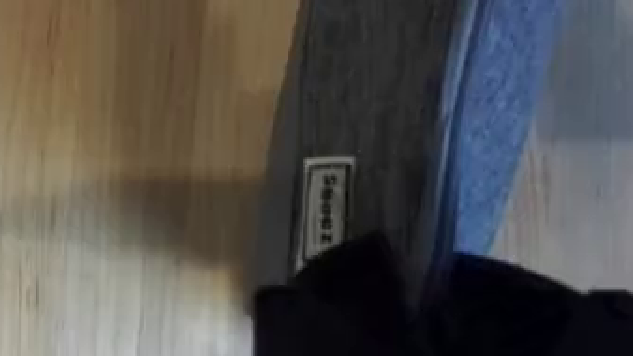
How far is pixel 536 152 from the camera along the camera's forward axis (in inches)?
10.93

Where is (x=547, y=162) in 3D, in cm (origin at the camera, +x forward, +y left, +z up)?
(27.8, -8.9, 0.6)

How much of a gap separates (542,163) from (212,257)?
0.436ft

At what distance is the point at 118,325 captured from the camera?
0.837 ft

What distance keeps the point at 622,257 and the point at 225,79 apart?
0.17 metres

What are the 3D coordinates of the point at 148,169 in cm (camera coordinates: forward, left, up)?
(26.4, 6.6, 0.3)

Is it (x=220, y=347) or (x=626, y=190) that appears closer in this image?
(x=220, y=347)

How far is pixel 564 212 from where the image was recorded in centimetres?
27.6

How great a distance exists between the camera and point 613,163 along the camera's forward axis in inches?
11.01

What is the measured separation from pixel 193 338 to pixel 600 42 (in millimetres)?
196

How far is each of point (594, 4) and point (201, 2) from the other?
15.5 centimetres

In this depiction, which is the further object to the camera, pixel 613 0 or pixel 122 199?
pixel 613 0

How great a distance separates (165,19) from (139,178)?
0.07 m

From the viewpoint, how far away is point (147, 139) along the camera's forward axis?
26.6 centimetres

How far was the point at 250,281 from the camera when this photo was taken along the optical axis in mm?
262

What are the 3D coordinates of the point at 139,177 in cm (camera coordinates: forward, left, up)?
(26.4, 7.0, 0.0)

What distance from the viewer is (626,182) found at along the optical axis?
279 millimetres

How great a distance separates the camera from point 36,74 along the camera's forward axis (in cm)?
26.6

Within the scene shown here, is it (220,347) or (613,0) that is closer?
(220,347)

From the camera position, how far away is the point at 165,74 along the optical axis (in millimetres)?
270

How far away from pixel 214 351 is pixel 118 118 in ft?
0.32
